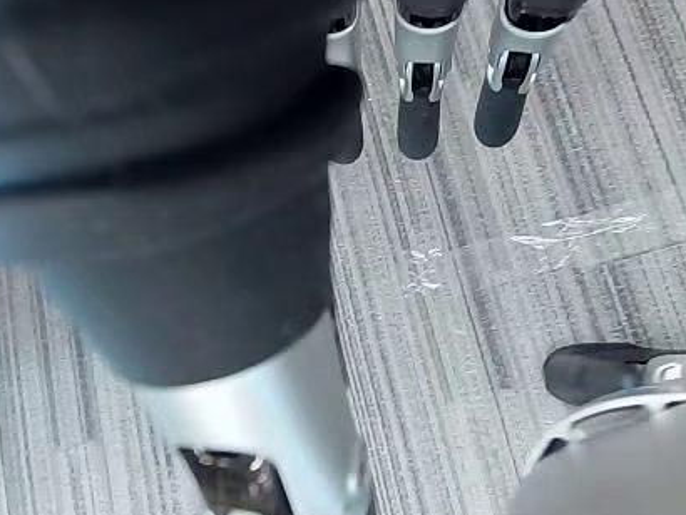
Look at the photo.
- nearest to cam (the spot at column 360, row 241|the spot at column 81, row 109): spot at column 81, row 109
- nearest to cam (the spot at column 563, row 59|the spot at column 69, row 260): spot at column 69, row 260
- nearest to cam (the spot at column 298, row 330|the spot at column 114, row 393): spot at column 298, row 330
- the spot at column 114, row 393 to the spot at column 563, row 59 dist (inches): 28.5
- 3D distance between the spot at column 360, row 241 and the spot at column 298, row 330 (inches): 21.4
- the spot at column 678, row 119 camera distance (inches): 18.8
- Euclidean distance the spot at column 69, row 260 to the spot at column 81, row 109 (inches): 0.8
